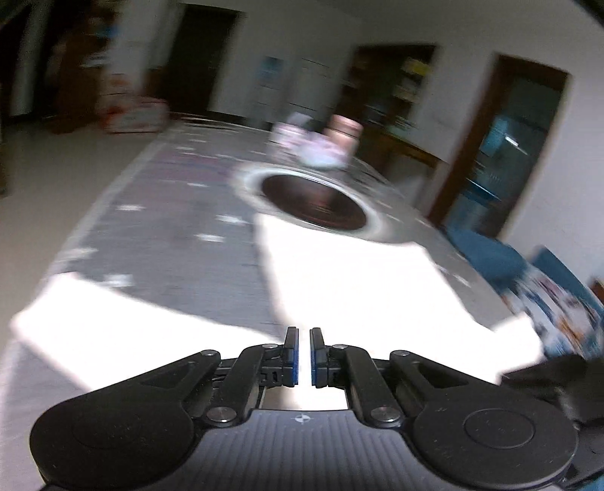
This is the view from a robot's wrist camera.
The point at x=449, y=295 has a depth from the camera of 37.1 cm.
The camera depth at the point at x=145, y=295 is 21.3 cm.
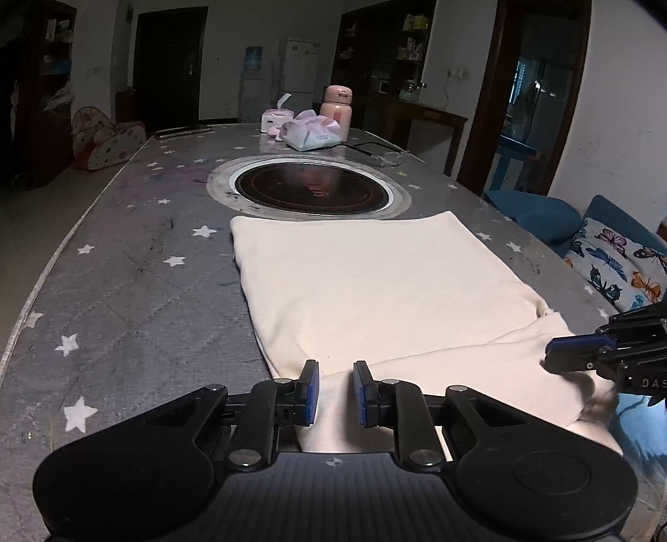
The point at x=379, y=171 has a depth from the camera of 55.8 cm.
The camera depth at the point at x=462, y=322 is 23.7 cm.
